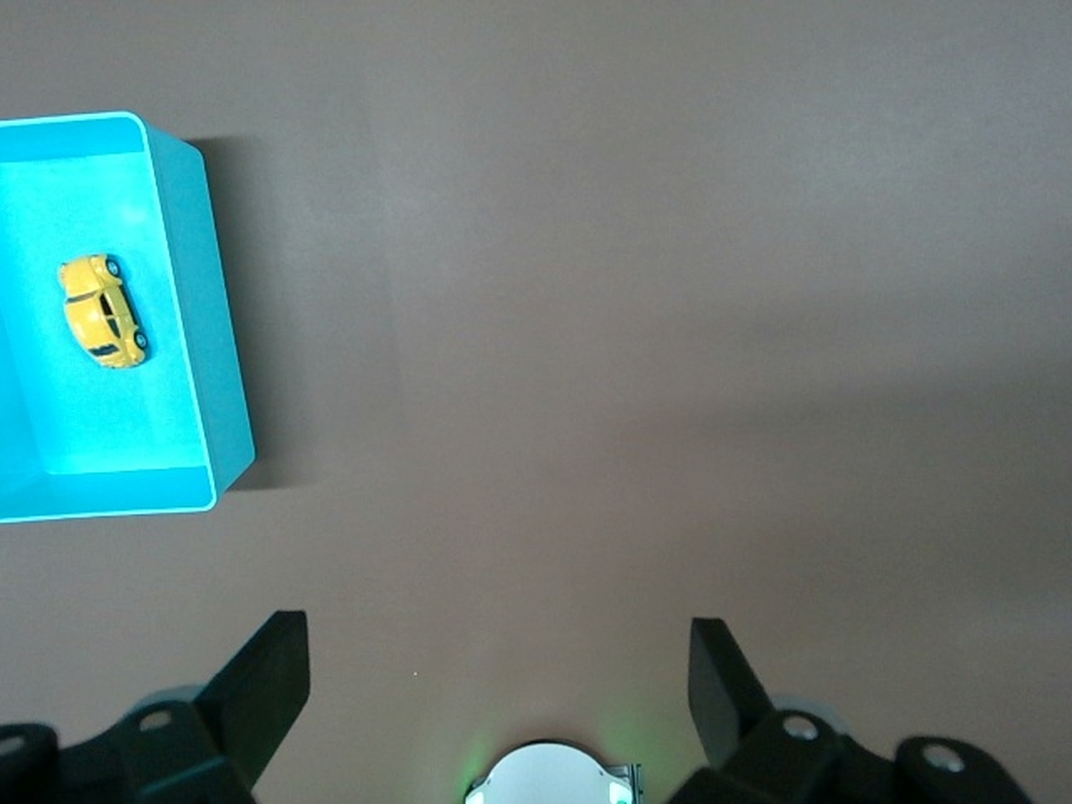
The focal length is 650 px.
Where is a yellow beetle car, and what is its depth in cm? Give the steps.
Pixel: (97, 310)
Opposite edges: (80, 258), (121, 366)
Apparent size = √((121 - 80)² + (366 - 258)²) = 116 px
True size ≈ 10.2 cm
Distance = focal length × true size / apparent size = 650 × 10.2 / 116 = 57.2 cm
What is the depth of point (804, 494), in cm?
65.2
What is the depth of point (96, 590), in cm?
68.4
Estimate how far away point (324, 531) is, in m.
0.666
